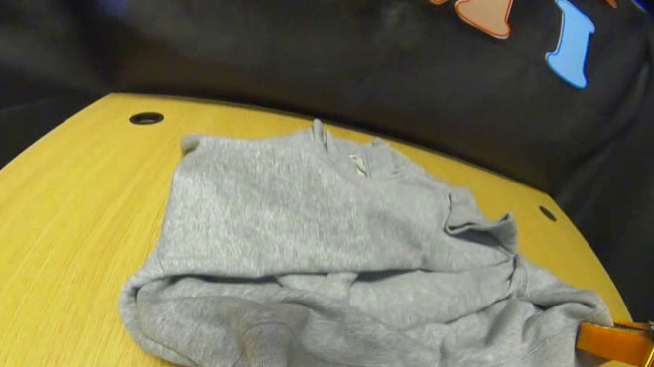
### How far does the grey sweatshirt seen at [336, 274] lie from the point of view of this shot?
The distance between the lens and the grey sweatshirt seen at [336, 274] is 22.6 centimeters.

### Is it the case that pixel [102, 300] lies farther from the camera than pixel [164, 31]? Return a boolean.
false

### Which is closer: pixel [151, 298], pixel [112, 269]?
Comparing how far pixel [151, 298] and pixel [112, 269] are from the camera, the nearer is pixel [151, 298].

